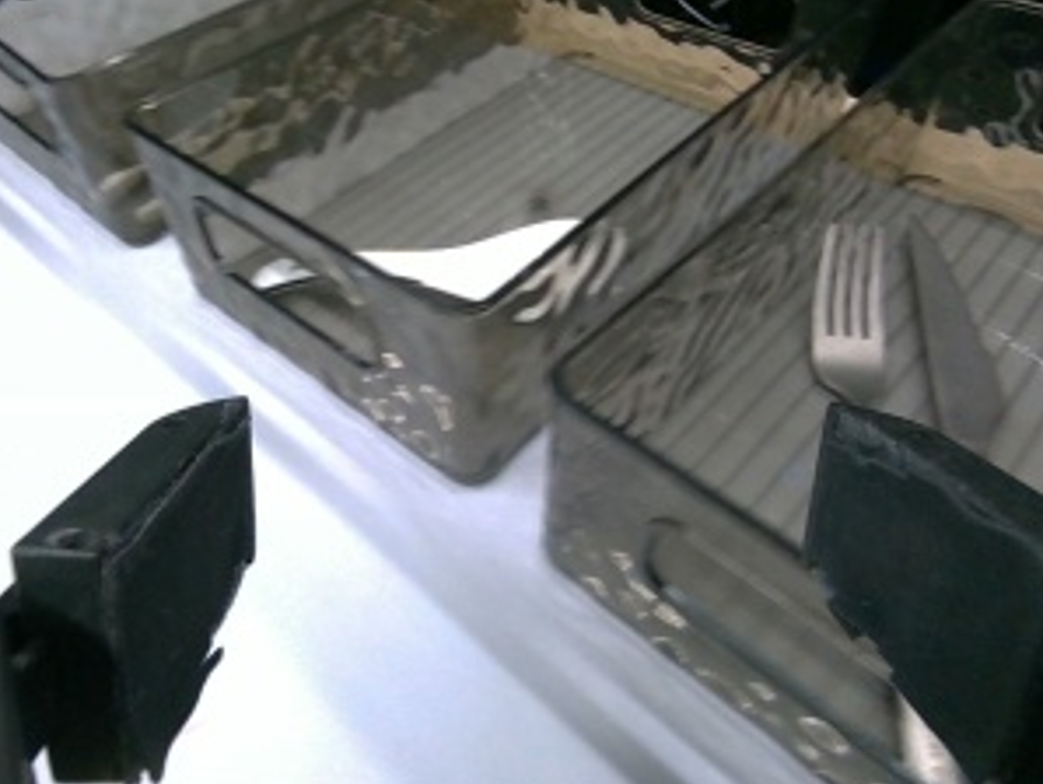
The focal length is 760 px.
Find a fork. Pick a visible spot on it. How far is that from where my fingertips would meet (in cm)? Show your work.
Where the fingertips would meet: pixel (514, 429), depth ≈ 11.2 cm
Fork: pixel (848, 323), depth ≈ 26.9 cm
Forward = object depth - fingertip depth = 26.9 - 11.2 = 15.7 cm
Right of the fingertips ≈ 13.1 cm
Down from the fingertips ≈ -2.8 cm
Straight-line distance = √(forward² + right² + down²) = √(15.7² + 13.1² + (-2.8)²) = 20.6 cm
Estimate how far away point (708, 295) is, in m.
0.220
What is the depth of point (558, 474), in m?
0.181
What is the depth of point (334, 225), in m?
0.325
